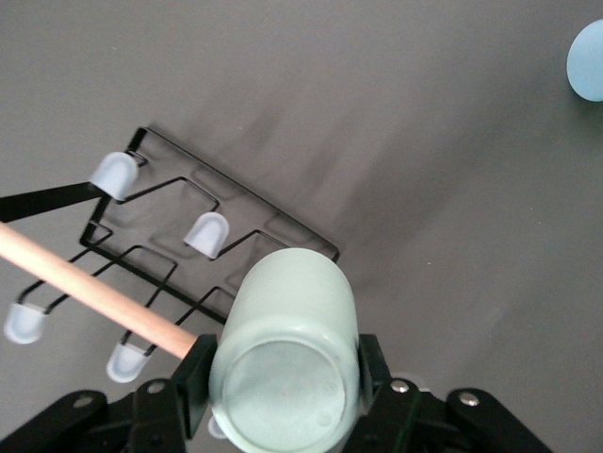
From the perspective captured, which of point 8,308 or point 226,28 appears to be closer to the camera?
point 226,28

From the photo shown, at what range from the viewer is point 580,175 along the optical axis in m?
0.383

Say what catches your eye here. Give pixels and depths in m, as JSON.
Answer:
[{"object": "green cup", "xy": [285, 354], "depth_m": 0.132}]

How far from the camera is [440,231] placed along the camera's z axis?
0.384m

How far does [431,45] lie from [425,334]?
30.0cm

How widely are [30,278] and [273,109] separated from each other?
297mm

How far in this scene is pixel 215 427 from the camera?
22.1cm

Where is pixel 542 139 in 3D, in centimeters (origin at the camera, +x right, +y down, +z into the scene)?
(24.6, -9.1, 37.2)

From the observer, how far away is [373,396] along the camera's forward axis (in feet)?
0.384

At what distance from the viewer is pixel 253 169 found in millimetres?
359

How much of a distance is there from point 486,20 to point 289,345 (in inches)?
14.56

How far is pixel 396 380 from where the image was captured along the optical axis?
0.115 meters

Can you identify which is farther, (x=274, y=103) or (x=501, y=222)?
(x=501, y=222)

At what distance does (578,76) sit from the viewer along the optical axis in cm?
35.0

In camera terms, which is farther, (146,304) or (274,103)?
(146,304)

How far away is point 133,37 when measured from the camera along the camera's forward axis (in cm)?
32.8

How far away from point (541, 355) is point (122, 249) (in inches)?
18.94

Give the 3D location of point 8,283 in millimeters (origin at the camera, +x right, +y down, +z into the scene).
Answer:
(-298, 56, 365)
